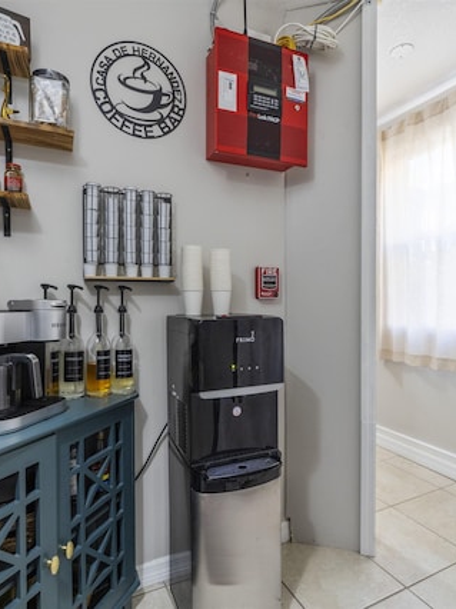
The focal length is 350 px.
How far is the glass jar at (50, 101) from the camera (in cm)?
122.7
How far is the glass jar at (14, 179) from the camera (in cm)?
123.8
